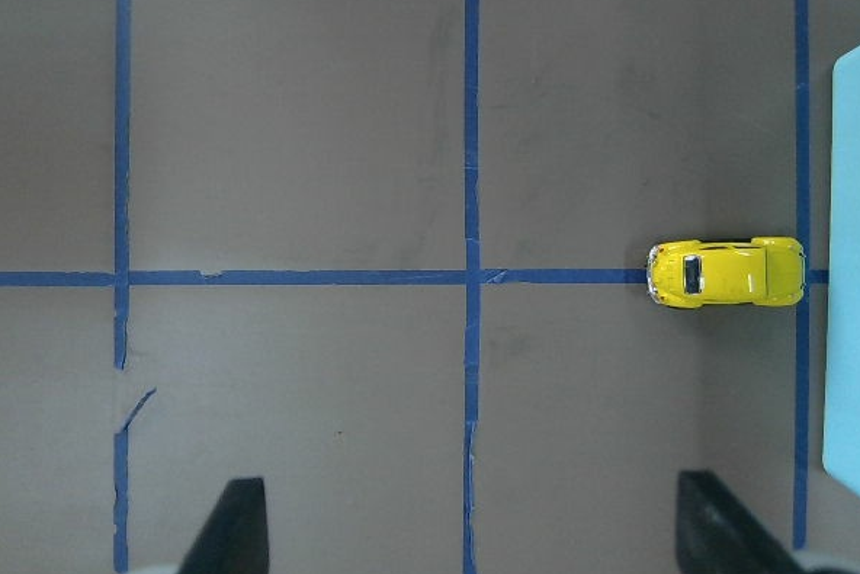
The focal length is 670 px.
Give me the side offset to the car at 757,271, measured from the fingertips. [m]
right: 0.211

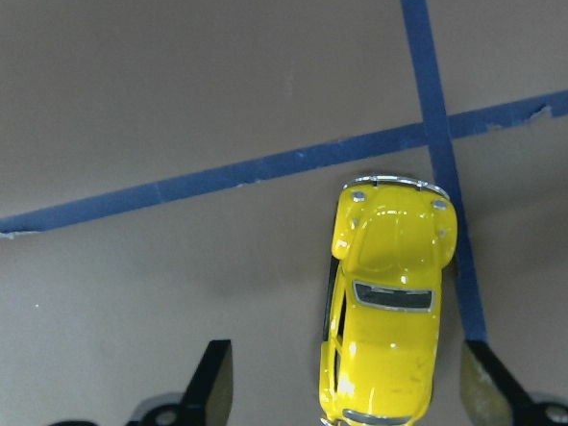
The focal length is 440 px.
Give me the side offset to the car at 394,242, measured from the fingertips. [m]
right: 0.019

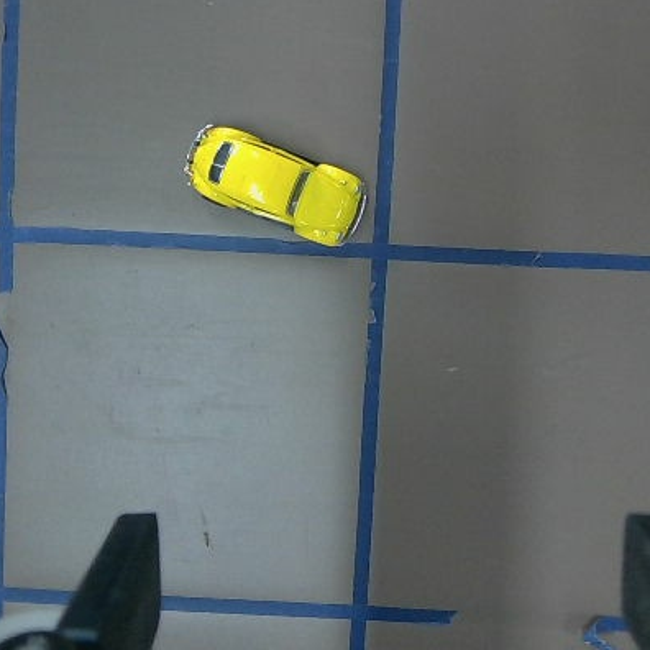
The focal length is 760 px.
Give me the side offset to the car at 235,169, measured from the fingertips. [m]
left: 0.067

